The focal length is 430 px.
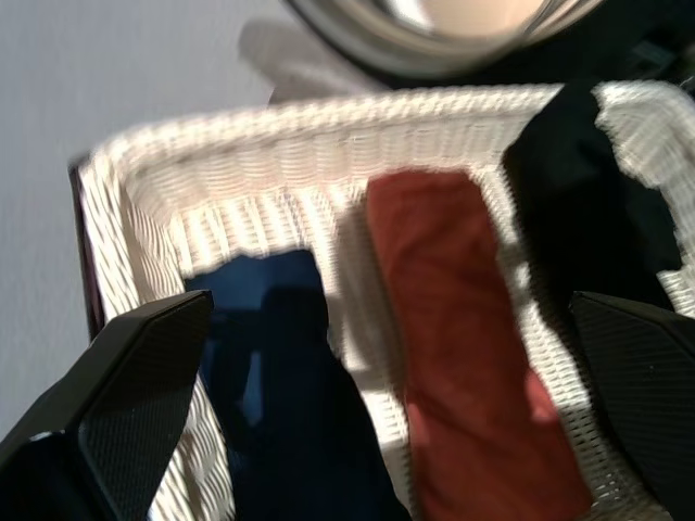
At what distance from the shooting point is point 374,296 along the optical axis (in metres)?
0.281

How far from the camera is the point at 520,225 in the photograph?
1.082ft

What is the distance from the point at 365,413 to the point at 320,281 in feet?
0.281

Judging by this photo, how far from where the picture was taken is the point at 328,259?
0.280 metres

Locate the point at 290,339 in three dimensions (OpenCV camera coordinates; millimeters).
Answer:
(-32, 44, 253)

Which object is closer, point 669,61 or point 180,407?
point 180,407

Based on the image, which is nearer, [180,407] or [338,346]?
[180,407]

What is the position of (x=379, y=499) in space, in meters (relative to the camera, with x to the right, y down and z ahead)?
(0.020, 0.135, 0.242)

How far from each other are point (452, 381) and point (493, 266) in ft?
0.270

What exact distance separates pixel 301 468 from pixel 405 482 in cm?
6.8

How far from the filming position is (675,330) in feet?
0.238

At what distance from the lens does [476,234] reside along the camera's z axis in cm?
28.1

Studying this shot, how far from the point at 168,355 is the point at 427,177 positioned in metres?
0.234

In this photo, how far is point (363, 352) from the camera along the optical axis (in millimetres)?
270

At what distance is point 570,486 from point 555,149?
22.1 centimetres

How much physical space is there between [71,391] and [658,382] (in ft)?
0.330

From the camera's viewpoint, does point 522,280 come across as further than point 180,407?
Yes

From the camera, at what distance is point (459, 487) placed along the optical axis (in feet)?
0.797

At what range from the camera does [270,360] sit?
247 millimetres

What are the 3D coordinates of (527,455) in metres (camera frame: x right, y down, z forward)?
(0.108, 0.113, 0.250)

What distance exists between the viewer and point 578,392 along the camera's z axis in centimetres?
29.7
